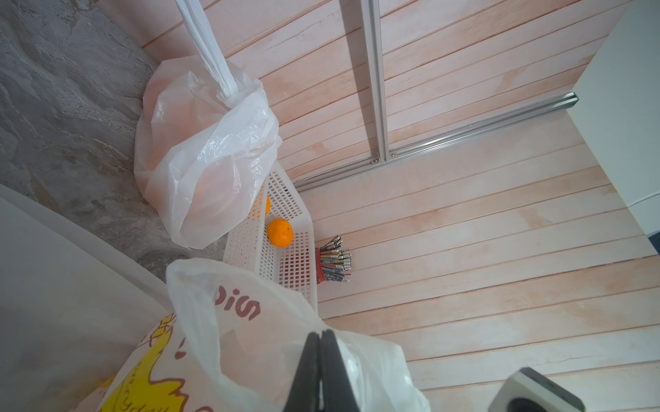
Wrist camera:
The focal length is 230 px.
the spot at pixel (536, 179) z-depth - 675 mm
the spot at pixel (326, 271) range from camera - 633 mm
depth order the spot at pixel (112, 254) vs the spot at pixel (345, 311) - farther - The spot at pixel (345, 311)
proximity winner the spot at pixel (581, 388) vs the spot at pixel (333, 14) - The spot at pixel (333, 14)
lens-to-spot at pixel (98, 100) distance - 288 mm
